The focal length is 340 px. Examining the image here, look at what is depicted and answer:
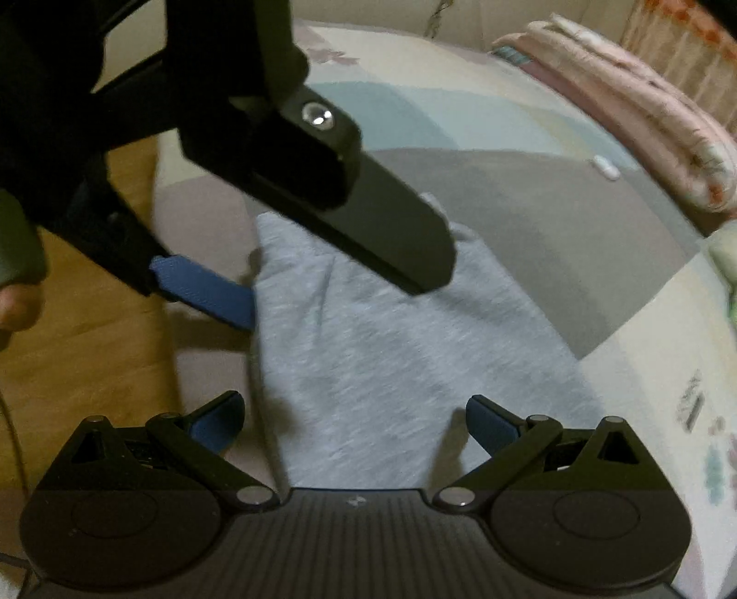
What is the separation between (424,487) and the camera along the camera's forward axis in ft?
0.463

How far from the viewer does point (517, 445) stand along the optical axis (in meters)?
0.077

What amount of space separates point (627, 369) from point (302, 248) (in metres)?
0.257

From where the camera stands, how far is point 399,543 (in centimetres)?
4.6

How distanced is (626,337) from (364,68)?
50.1 cm

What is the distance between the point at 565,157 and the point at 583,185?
0.075 metres

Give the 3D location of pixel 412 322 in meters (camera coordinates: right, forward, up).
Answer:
(0.029, 0.183, -0.002)

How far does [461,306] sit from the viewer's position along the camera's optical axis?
194 millimetres

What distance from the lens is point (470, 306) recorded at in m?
0.194

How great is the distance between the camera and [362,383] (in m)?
0.159

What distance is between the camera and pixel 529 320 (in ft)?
0.637

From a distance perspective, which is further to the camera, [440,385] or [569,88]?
[569,88]

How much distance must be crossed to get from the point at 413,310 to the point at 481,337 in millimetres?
43

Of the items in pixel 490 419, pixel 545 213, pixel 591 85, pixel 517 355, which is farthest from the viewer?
pixel 591 85

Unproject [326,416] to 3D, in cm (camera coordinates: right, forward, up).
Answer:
(-1.5, 14.8, -4.4)

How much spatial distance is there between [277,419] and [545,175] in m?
0.394

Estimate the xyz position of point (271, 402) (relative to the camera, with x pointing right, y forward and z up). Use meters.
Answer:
(-0.038, 0.144, -0.036)

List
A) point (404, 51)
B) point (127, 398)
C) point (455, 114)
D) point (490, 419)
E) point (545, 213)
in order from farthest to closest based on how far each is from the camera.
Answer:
point (404, 51) → point (455, 114) → point (545, 213) → point (127, 398) → point (490, 419)

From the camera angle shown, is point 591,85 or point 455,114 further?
point 591,85

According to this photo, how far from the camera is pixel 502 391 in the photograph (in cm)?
17.3

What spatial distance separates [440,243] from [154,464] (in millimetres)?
95

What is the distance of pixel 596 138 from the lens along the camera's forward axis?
564 mm

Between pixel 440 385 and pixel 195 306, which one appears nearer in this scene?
pixel 195 306
